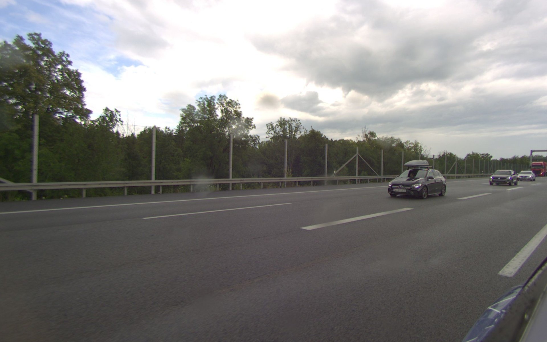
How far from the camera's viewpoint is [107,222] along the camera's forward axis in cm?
752

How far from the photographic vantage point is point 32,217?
826cm

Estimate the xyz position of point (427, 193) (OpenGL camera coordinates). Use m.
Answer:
(8.09, -1.27, -14.54)

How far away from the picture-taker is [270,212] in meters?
9.27

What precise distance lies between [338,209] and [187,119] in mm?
37289

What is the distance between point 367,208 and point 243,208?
459cm

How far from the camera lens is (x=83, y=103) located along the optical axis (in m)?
35.8

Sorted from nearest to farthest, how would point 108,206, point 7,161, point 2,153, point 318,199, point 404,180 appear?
point 108,206, point 318,199, point 404,180, point 2,153, point 7,161

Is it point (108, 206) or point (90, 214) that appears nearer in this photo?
point (90, 214)

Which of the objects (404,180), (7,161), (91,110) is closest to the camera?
(404,180)

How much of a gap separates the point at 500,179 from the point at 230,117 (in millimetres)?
34528

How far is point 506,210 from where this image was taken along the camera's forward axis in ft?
33.0

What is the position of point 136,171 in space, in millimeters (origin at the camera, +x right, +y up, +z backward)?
(-19229, -560, -40624)

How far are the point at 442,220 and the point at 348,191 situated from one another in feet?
33.7

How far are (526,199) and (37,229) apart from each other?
19.8 meters

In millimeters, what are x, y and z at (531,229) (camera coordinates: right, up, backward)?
(6479, -1471, -7008)

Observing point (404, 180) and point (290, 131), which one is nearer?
point (404, 180)

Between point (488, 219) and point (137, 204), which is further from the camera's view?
point (137, 204)

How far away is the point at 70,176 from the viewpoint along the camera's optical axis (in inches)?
1119

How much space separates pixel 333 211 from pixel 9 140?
3320cm

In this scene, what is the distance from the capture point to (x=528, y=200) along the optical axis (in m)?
13.3

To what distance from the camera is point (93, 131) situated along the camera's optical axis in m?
29.9

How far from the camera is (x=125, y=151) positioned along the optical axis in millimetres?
41392
